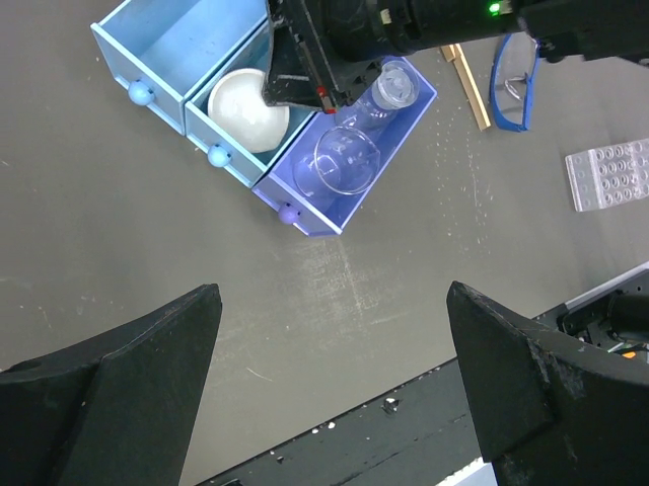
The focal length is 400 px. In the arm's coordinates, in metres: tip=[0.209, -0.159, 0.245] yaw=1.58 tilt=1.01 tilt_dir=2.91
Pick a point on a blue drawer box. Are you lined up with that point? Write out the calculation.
Blue drawer box: pixel (152, 42)
Where the gripper would land if it went straight down: (245, 287)
Gap right in the image: about -0.088 m
Gap up in the image: about 0.213 m
Image right, in the arm's axes = (cos(yaw), sin(yaw)) = (cos(1.58), sin(1.58)) = (-0.009, 1.000)
Image up, in the arm's axes = (-sin(yaw), cos(yaw)) = (-1.000, -0.009)
Move = gap right * image right + gap up * image up = -0.088 * (-0.009, 1.000) + 0.213 * (-1.000, -0.009) = (-0.212, -0.090) m
Goal = tip + move = (0.209, -0.159) + (-0.212, -0.090) = (-0.003, -0.249) m
Distance to move = sqrt((-0.212)^2 + (-0.090)^2) = 0.230 m
Lined up (within 0.02 m)? 0.230 >= 0.02, so no
